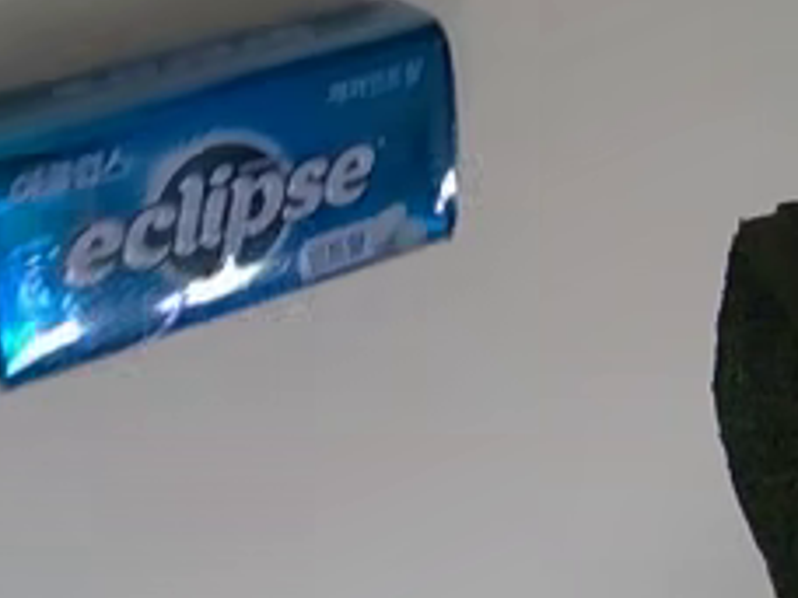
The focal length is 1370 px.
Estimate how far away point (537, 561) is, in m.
0.284
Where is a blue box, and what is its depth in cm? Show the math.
Pixel: (197, 190)
Endpoints: (174, 55), (236, 310)
Apparent span = √((236 − 174)² + (310 − 55)²) = 262 px
Physical span ≈ 3.6 cm
Depth = focal length × physical span / apparent span = 1370 × 3.6 / 262 = 18.8 cm
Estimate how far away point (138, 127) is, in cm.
17.2
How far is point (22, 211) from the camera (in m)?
0.169
